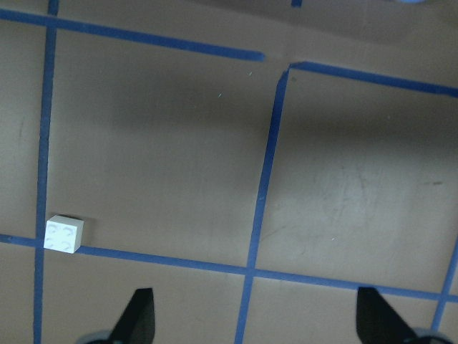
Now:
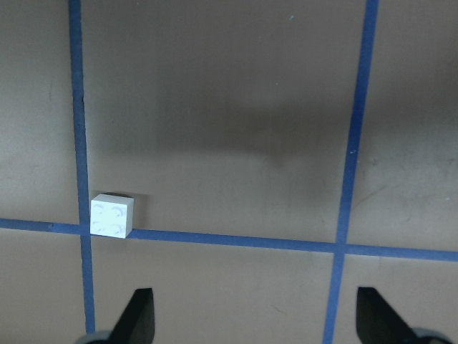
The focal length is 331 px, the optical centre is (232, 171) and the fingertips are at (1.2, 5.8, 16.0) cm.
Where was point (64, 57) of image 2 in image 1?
[36, 105]
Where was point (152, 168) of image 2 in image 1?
[101, 196]
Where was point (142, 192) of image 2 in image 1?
[91, 216]
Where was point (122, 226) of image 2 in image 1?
[71, 244]
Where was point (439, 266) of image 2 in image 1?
[326, 291]
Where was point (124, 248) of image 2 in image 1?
[72, 261]
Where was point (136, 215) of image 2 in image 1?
[84, 234]
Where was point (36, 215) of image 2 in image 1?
out of view
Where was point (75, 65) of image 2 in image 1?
[44, 112]
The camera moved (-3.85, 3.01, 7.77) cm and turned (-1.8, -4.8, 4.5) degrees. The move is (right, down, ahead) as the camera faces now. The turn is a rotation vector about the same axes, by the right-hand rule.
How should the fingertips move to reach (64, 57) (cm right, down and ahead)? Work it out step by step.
Same point in image 1: (36, 105)
Lens distortion: small
Without the rotation = (36, 105) rotated by (1.8, 4.8, -4.5) degrees = (66, 111)
Shift in y = 111 − 57 = 54 px
Pixels from centre = 111 − 171 = -60 px
Depth = (focal length × move down − pixels from centre × move ahead) / shift = (331 × 3.01 − (-60) × 7.77) / 54 = (996.31 − (-466.2)) / 54 = 1462.51 / 54 = 27.1 cm
Right of the camera = (x − centre x) × depth / focal length = (64 − 232) × 27.1 / 331 = -13.8 cm
Down from the camera = (y − centre y) × depth / focal length = (57 − 171) × 27.1 / 331 = -9.3 cm
Offset = (right, down, depth) − fingertips = (-13.8, -9.3, 27.1) − (1.2, 5.8, 16.0) = (-15.0, -15.1, 11.1) cm
Between the fingers? no
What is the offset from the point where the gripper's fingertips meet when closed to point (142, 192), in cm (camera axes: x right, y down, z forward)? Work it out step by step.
Same point in image 1: (91, 216)
Lens distortion: small
Without the rotation = (91, 216) rotated by (1.8, 4.8, -4.5) degrees = (127, 214)
Shift in y = 214 − 192 = 22 px
Pixels from centre = 214 − 171 = 43 px
Depth = (focal length × move down − pixels from centre × move ahead) / shift = (331 × 3.01 − 43 × 7.77) / 22 = (996.31 − 334.11) / 22 = 662.2 / 22 = 30.1 cm
Right of the camera = (x − centre x) × depth / focal length = (142 − 232) × 30.1 / 331 = -8.2 cm
Down from the camera = (y − centre y) × depth / focal length = (192 − 171) × 30.1 / 331 = 1.9 cm
Offset = (right, down, depth) − fingertips = (-8.2, 1.9, 30.1) − (1.2, 5.8, 16.0) = (-9.4, -3.9, 14.1) cm
Between the fingers? no
